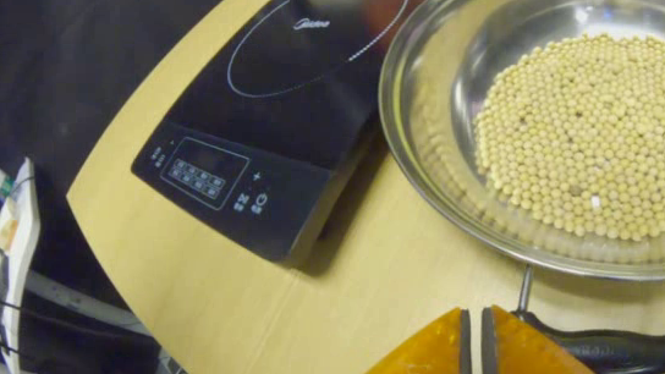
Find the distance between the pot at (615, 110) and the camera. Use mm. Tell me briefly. About 195 mm.
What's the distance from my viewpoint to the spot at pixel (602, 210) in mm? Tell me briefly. Roughly 174 mm.
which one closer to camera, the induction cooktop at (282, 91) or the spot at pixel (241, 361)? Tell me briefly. The spot at pixel (241, 361).
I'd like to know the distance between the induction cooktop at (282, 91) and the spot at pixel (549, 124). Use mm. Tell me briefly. Approximately 203 mm.
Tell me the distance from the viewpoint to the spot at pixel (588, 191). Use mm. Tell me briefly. The camera is 183 mm from the spot at pixel (588, 191).
